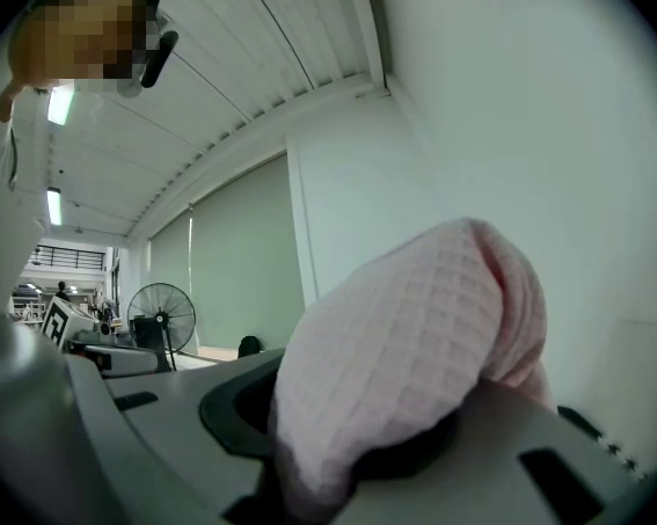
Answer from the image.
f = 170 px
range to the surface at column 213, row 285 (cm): 169.4
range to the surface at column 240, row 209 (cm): 163.2
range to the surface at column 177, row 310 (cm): 149.3
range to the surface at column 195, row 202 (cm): 189.9
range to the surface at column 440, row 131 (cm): 67.7
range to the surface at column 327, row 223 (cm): 113.7
